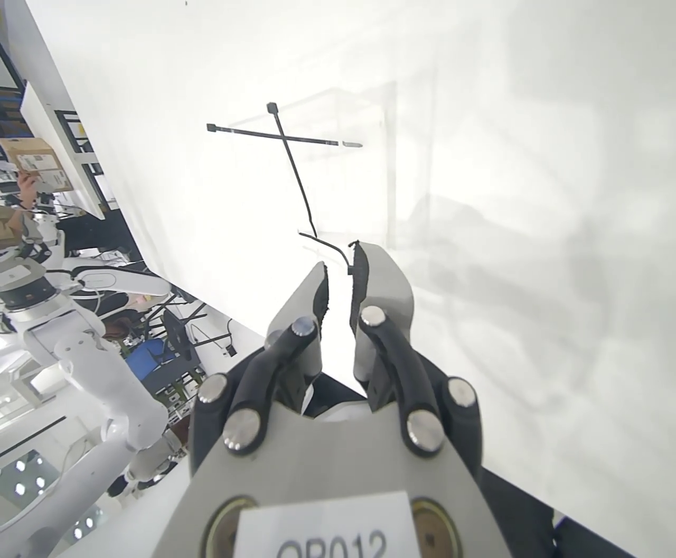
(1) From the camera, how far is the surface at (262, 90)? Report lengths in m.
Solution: About 0.18 m from the camera.
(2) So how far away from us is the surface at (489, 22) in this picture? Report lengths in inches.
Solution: 4 in, roughly.
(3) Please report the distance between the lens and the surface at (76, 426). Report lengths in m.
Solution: Roughly 4.01 m from the viewpoint.
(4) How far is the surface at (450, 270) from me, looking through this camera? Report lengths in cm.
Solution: Around 15 cm.
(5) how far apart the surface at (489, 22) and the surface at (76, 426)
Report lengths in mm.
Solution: They're about 6744 mm apart.
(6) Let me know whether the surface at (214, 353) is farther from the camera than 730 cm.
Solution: no
